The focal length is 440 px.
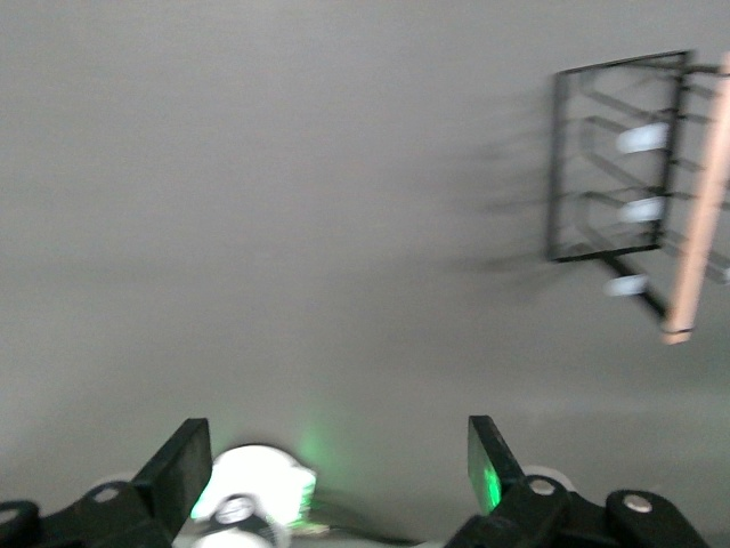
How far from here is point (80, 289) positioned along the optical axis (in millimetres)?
607

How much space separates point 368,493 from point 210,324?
40.6cm

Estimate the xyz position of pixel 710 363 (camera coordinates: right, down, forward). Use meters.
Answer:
(0.490, 0.121, 0.628)

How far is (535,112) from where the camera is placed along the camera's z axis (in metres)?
0.49

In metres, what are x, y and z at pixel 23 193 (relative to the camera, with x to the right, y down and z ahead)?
(-0.433, -0.107, 0.550)

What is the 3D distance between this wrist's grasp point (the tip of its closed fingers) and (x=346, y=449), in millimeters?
598

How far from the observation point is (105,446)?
2.417 ft

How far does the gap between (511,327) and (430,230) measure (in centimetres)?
18.5

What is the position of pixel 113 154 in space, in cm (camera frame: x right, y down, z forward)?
(-30.6, -14.9, 52.7)

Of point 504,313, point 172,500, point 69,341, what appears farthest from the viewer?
point 69,341

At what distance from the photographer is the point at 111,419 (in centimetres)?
71.0

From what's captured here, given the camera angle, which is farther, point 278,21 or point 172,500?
point 278,21

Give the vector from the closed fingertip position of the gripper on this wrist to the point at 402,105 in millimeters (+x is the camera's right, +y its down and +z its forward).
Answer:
(48, -256, 330)

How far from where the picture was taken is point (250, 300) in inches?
23.94

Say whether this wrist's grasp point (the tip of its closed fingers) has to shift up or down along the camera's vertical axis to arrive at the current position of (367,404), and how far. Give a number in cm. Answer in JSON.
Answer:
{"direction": "down", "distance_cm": 13.1}

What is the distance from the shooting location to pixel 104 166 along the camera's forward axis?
533mm

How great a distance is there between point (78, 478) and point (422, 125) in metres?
0.82

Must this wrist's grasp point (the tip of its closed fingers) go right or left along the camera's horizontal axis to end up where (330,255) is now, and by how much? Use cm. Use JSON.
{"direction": "left", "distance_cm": 3.9}

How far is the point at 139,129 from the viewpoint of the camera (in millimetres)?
514

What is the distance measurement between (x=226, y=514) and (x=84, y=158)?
52.1 cm

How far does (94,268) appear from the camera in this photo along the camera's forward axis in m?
0.59

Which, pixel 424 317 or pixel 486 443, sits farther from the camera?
pixel 424 317

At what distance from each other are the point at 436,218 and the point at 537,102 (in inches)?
6.74

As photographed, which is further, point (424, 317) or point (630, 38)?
point (424, 317)

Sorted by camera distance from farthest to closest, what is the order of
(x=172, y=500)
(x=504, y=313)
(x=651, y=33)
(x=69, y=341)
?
(x=69, y=341) > (x=504, y=313) > (x=651, y=33) > (x=172, y=500)

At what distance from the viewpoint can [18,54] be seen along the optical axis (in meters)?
0.48

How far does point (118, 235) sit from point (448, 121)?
44.1 cm
